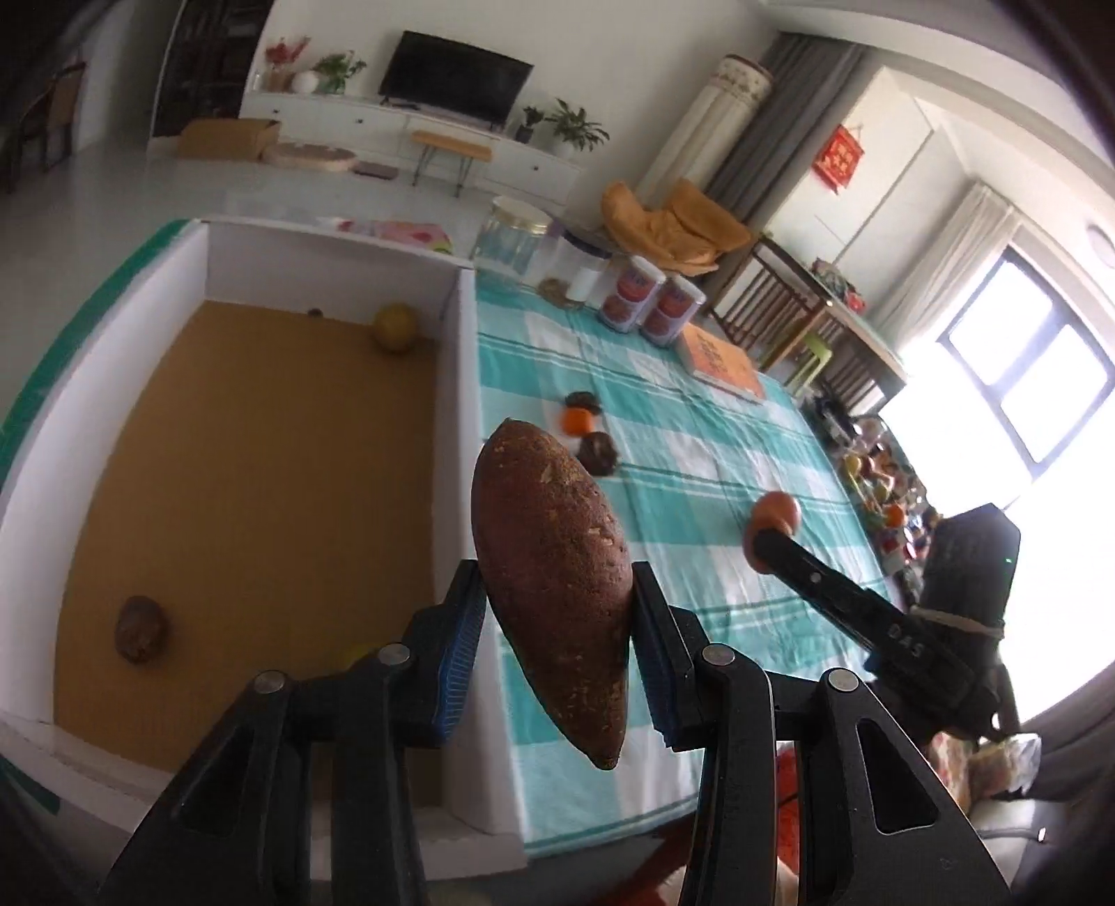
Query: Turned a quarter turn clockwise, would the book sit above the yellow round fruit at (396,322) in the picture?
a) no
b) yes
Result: a
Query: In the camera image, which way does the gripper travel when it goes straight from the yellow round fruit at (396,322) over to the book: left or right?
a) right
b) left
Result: a
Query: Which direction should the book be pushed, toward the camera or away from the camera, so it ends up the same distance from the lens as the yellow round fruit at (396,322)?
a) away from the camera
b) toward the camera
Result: b
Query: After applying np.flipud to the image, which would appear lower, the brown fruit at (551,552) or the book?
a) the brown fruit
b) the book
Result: b
